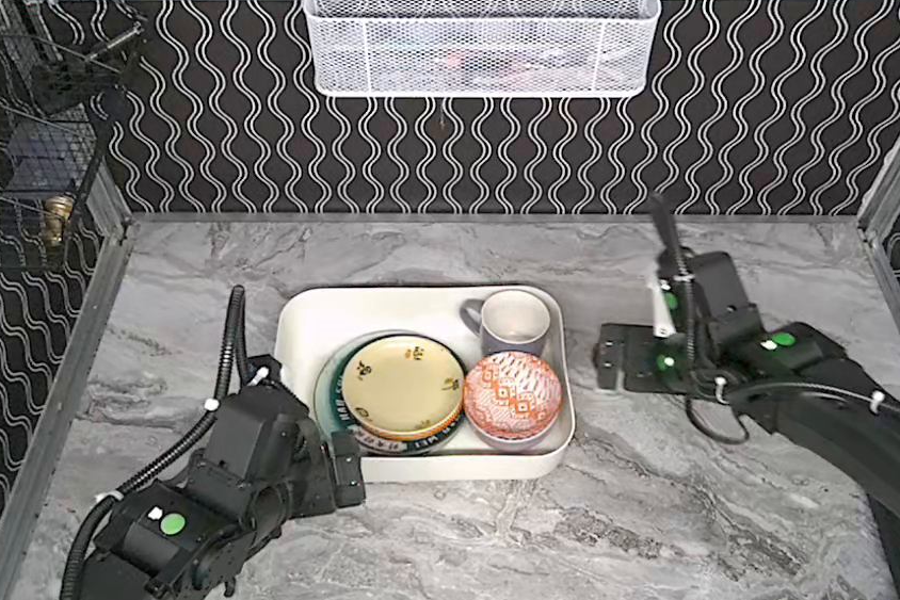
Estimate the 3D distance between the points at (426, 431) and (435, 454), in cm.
3.3
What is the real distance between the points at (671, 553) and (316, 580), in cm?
40.0
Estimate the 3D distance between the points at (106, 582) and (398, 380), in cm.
52.8
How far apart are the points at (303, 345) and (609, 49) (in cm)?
54.2
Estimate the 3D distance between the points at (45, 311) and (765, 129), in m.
1.036
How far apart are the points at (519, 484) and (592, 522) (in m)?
0.095
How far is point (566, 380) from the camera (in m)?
0.955
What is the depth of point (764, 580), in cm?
88.4
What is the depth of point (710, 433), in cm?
71.1
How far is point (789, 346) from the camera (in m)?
0.612
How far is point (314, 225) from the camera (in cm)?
122.2
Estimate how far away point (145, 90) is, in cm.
109.1
